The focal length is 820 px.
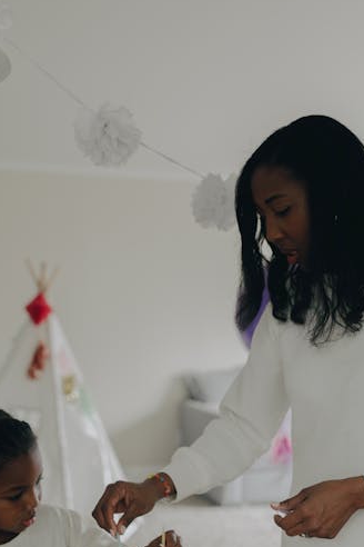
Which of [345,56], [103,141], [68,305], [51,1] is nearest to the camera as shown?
[103,141]

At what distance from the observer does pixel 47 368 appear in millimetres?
4120

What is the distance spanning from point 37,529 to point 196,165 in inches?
165

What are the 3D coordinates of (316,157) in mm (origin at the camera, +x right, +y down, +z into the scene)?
(221, -189, 1373)

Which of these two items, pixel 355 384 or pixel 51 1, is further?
pixel 51 1

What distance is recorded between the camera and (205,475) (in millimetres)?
1514

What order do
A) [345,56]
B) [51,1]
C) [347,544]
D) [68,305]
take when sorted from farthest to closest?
[68,305], [345,56], [51,1], [347,544]

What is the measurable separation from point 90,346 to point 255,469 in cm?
148

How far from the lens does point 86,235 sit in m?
5.80

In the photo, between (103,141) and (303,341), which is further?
(103,141)

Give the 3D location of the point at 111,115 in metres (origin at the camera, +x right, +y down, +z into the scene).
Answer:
(-0.18, -0.39, 2.06)

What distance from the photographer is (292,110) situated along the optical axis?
15.0 feet

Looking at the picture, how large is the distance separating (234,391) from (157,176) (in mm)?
4478

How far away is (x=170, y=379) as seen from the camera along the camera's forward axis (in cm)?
594

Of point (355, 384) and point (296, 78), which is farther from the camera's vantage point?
point (296, 78)

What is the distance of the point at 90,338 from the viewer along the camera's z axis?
5784 mm

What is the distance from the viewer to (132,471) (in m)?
5.77

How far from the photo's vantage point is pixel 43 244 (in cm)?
570

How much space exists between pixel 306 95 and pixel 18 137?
183 centimetres

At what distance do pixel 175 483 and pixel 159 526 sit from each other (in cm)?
328

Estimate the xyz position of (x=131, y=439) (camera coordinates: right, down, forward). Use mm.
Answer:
(-362, 1193, 5836)

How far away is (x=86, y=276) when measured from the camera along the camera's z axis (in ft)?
19.0

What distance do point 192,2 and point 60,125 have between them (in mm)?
1768
